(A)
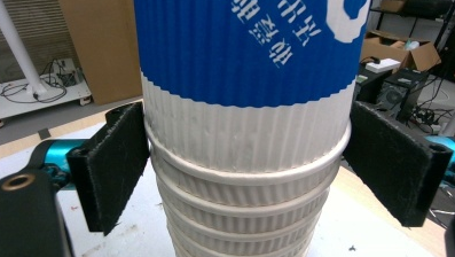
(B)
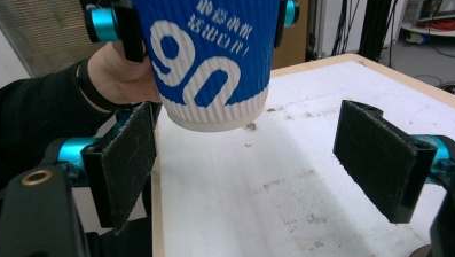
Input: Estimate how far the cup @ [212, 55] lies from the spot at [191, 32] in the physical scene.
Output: 1.2 cm
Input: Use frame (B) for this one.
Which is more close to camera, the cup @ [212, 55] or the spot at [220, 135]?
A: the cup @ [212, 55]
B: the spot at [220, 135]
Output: A: the cup @ [212, 55]
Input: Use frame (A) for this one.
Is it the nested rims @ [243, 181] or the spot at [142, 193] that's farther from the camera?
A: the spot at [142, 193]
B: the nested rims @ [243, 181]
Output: A: the spot at [142, 193]
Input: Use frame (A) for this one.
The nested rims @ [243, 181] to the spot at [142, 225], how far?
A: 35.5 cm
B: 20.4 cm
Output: A: 35.5 cm
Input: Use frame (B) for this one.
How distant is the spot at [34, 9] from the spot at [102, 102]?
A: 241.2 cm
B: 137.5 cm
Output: A: 241.2 cm
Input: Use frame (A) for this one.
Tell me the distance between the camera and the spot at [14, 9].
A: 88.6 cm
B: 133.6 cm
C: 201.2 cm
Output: C: 201.2 cm
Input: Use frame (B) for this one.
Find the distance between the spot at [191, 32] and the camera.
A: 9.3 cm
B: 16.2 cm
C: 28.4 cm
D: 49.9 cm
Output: A: 9.3 cm
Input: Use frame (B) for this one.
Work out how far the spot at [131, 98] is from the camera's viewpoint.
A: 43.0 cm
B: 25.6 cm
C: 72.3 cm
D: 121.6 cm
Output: B: 25.6 cm
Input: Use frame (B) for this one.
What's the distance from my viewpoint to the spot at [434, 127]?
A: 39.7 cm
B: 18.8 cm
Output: A: 39.7 cm
